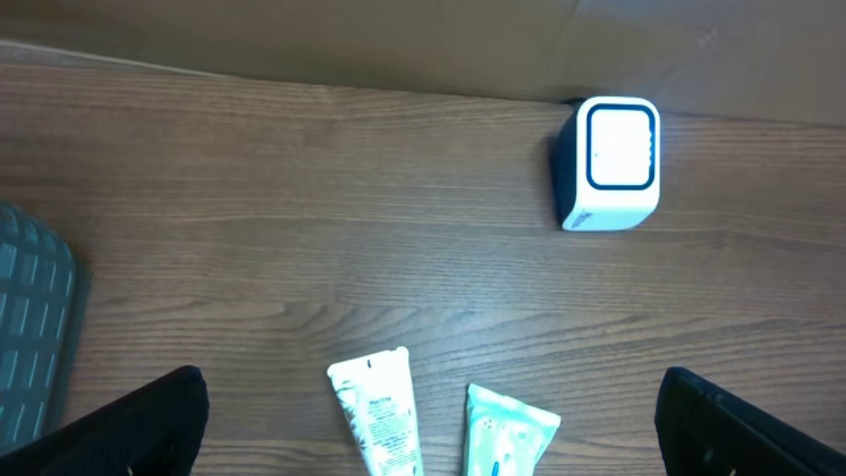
How far apart are the jaw tips and the tube at 372,378, in m? No need to be exact. Approx. 0.31 m
Give the fingertip-relative position of the teal packet at 512,429, gripper frame. I need it in m. No need to be exact. 0.08 m right, 0.25 m down, 0.20 m forward
